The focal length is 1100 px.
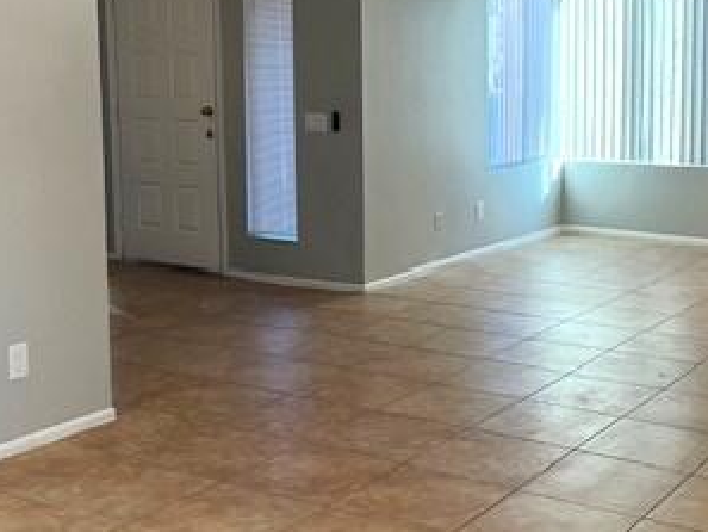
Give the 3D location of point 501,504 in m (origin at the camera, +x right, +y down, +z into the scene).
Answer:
(0.49, 0.78, 3.66)

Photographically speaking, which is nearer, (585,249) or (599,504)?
(599,504)

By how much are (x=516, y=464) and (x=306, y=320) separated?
2367 mm

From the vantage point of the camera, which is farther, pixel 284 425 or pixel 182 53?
pixel 182 53

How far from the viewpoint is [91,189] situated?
14.3 feet

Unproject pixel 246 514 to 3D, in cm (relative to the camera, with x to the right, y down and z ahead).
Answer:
(-34, 79, 366)

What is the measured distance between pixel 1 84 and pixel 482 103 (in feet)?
14.0

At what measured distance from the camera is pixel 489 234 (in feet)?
26.0

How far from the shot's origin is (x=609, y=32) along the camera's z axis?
8441mm

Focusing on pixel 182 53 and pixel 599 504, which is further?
pixel 182 53

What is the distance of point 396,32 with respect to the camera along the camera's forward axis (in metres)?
6.76

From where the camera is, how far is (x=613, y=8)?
8385mm

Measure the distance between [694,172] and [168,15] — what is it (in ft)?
13.1

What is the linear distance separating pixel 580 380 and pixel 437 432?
37.0 inches

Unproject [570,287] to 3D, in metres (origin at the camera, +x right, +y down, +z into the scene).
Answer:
(1.36, 0.13, 6.86)

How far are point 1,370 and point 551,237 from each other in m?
5.28

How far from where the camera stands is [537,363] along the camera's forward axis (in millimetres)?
5252

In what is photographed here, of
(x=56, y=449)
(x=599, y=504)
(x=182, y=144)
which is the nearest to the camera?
(x=599, y=504)

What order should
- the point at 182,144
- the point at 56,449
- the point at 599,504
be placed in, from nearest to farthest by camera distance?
1. the point at 599,504
2. the point at 56,449
3. the point at 182,144

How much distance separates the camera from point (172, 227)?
7669 millimetres

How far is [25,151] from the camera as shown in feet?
13.4

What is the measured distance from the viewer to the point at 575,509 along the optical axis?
361 cm

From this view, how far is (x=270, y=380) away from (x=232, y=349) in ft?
1.97
